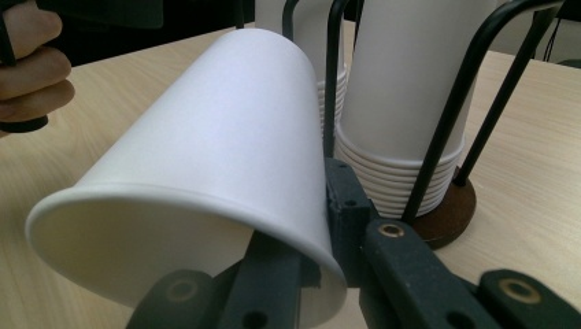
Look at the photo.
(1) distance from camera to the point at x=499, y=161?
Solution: 241 millimeters.
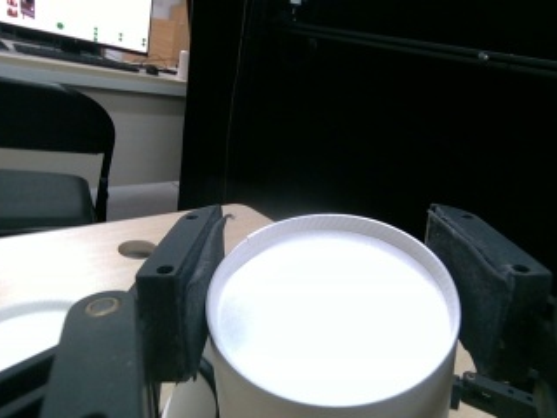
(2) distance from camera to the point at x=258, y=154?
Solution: 1599 millimeters.
